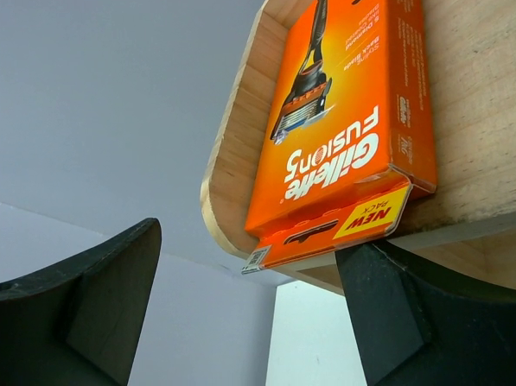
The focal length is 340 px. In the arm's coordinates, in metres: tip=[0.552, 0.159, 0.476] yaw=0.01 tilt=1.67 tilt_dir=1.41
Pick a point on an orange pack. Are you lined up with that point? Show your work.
Orange pack: at (348, 150)
Spot straight below the gripper: (289, 241)
Offset right in the picture ≈ 0.049 m
Offset up in the picture ≈ 0.010 m
Picture right, in the arm's axes = (cos(yaw), sin(yaw)) = (cos(0.01), sin(0.01)) = (1.000, 0.010)
Picture up, in the arm's axes = (-sin(yaw), cos(yaw)) = (-0.010, 1.000)
Move = offset right * picture right + offset up * picture up = 0.049 * (1.000, 0.010) + 0.010 * (-0.010, 1.000) = (0.049, 0.010) m
Target = tip + move = (0.552, 0.159) + (0.049, 0.010) = (0.601, 0.169) m
Length of the move = sqrt(0.049^2 + 0.010^2) = 0.050 m
Lined up (within 0.02 m)? 0.050 >= 0.02, so no
